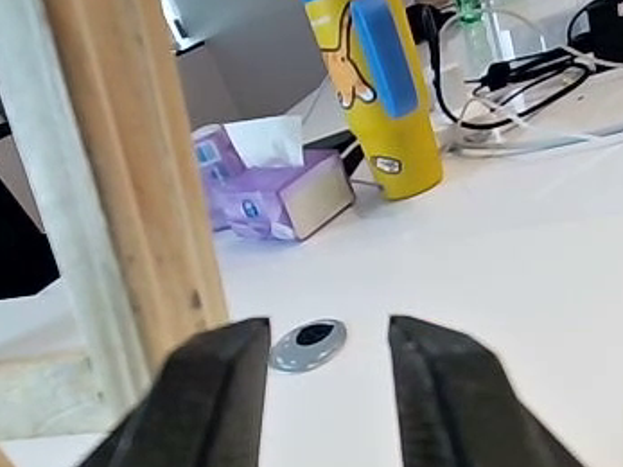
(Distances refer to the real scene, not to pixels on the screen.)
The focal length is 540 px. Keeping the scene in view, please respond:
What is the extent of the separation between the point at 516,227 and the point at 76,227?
364 mm

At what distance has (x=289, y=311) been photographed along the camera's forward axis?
430 millimetres

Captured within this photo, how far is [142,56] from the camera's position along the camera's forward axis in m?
0.114

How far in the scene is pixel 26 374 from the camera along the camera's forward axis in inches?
5.90

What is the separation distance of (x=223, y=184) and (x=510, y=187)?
0.317 meters

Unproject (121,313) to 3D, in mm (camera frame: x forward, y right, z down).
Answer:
(113, -40, 17)

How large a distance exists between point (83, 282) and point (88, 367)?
3.7cm

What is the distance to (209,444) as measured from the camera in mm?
64

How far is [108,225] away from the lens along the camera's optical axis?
4.21 inches

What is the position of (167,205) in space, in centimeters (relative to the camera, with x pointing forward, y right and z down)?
(11.8, -3.0, -0.6)

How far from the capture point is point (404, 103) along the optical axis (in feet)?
1.643

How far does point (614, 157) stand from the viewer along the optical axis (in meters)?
0.454

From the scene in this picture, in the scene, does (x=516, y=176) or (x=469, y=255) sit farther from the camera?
(x=516, y=176)

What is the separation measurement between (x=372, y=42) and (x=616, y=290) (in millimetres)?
291

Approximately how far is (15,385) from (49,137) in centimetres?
8.6

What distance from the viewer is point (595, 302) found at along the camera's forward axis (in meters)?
0.296

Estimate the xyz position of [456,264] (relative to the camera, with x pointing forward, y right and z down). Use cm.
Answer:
(39.6, 10.6, 2.3)

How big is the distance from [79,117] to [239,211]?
1.690 ft

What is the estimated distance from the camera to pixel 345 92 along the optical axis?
0.534 m
